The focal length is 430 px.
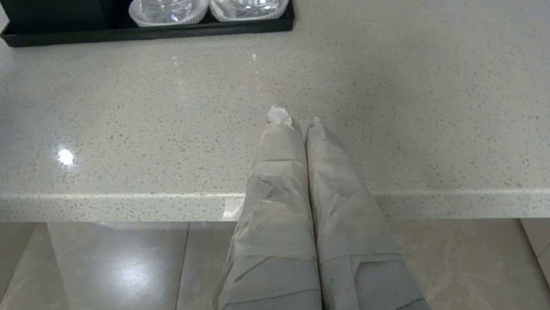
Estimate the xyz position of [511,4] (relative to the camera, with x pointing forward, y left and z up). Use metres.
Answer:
(0.540, -0.297, 0.188)

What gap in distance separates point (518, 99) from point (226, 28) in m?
0.32

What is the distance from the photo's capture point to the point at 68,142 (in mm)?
399

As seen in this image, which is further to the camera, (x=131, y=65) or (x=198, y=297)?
(x=198, y=297)

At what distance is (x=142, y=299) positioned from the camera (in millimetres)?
1198

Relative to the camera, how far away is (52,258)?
1282mm

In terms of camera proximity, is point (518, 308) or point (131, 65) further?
point (518, 308)

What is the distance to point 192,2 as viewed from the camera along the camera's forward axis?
52.7 centimetres

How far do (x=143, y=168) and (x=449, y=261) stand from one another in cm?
117.5

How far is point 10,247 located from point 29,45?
1.00 m

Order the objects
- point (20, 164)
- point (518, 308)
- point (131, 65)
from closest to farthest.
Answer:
point (20, 164)
point (131, 65)
point (518, 308)

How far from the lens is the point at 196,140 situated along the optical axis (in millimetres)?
395

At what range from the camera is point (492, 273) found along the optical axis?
1.27 meters

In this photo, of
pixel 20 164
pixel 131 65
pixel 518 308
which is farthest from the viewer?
pixel 518 308

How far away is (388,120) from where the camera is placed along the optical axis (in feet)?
1.33

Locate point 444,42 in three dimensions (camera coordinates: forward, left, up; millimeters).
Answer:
(490, -192, 128)

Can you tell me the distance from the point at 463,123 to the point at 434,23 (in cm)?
17.2

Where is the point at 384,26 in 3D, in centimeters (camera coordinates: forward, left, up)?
(51.3, -13.0, 15.2)

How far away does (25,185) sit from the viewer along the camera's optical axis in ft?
1.19

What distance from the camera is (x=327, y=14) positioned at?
0.54m

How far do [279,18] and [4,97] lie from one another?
31.7 cm

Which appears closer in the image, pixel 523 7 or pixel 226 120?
pixel 226 120

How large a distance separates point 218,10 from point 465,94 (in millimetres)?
300
